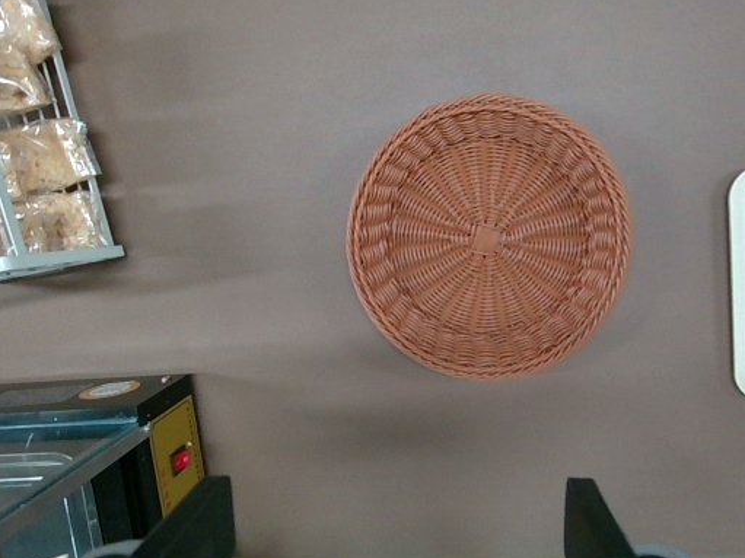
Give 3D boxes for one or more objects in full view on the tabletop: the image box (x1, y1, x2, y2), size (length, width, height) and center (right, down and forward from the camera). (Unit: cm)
round wicker basket: [347, 95, 631, 379]; [28.5, 28.1, 5.9]; [12.3, -3.9, 60.0] cm

